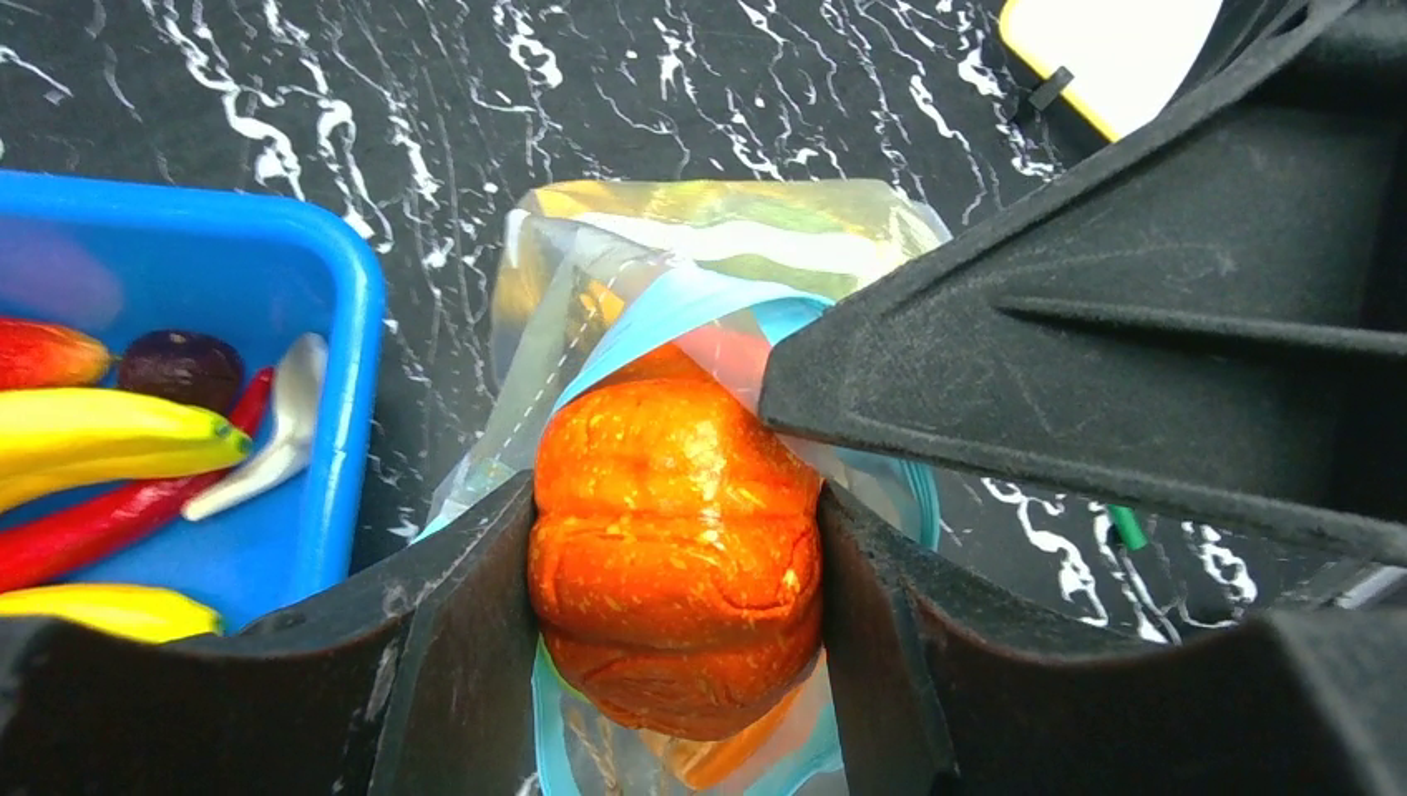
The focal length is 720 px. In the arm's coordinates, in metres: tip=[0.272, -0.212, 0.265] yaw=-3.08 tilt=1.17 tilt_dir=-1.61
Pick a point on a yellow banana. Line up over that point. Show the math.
Yellow banana: at (148, 614)
Spot straight below the gripper: (681, 495)
Gap right in the image ≈ -0.199 m
Gap up in the image ≈ -0.025 m
Image right, in the arm's axes = (cos(yaw), sin(yaw)) = (cos(-3.08), sin(-3.08)) = (-0.998, -0.062)
Image up, in the arm's axes = (-sin(yaw), cos(yaw)) = (0.062, -0.998)
Move = gap right × image right + gap up × image up = -0.199 × (-0.998, -0.062) + (-0.025) × (0.062, -0.998) = (0.197, 0.037) m
New position = tip + move = (0.272, -0.212) + (0.197, 0.037) = (0.469, -0.175) m
Distance to move = √(0.197² + 0.037²) = 0.200 m
Lined up to begin with (within 0.02 m)? 0.200 ≥ 0.02, so no
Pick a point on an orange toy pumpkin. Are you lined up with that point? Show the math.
Orange toy pumpkin: at (676, 538)
Spot straight below the gripper: (681, 495)
Gap right in the image ≈ -0.008 m
Gap up in the image ≈ -0.013 m
Image right, in the arm's axes = (cos(yaw), sin(yaw)) = (cos(-3.08), sin(-3.08)) = (-0.998, -0.062)
Image up, in the arm's axes = (-sin(yaw), cos(yaw)) = (0.062, -0.998)
Move = gap right × image right + gap up × image up = -0.008 × (-0.998, -0.062) + (-0.013) × (0.062, -0.998) = (0.007, 0.013) m
New position = tip + move = (0.272, -0.212) + (0.007, 0.013) = (0.279, -0.199) m
Distance to move = √(0.007² + 0.013²) = 0.015 m
Lined up (within 0.02 m)? 0.015 < 0.02, so yes
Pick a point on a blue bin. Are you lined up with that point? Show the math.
Blue bin: at (130, 257)
Spot straight below the gripper: (681, 495)
Gap right in the image ≈ -0.202 m
Gap up in the image ≈ 0.118 m
Image right, in the arm's axes = (cos(yaw), sin(yaw)) = (cos(-3.08), sin(-3.08)) = (-0.998, -0.062)
Image up, in the arm's axes = (-sin(yaw), cos(yaw)) = (0.062, -0.998)
Move = gap right × image right + gap up × image up = -0.202 × (-0.998, -0.062) + 0.118 × (0.062, -0.998) = (0.209, -0.105) m
New position = tip + move = (0.272, -0.212) + (0.209, -0.105) = (0.481, -0.317) m
Distance to move = √(0.209² + (-0.105)²) = 0.234 m
Lined up (within 0.02 m)? 0.234 ≥ 0.02, so no
